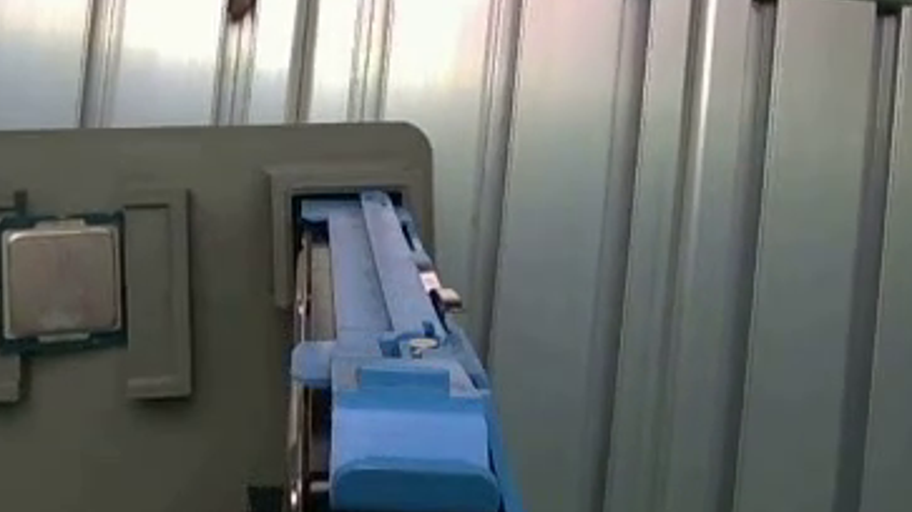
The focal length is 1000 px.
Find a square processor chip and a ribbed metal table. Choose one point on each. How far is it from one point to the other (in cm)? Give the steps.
Square processor chip: pixel (61, 279), depth ~ 27.8 cm
Ribbed metal table: pixel (775, 279), depth ~ 30.5 cm
Gap across the image ~ 21.3 cm
Depth gap = 30.5 - 27.8 = 2.7 cm
Distance = sqrt(gap across the image**2 + depth gap**2) = sqrt(21.3**2 + 2.7**2) = 21.5 cm
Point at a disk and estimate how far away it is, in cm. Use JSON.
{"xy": [403, 392], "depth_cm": 11.8}
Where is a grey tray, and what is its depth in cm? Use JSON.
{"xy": [197, 184], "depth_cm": 28.6}
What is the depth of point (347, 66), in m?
0.301
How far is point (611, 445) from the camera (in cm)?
30.1
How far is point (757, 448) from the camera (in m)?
0.303
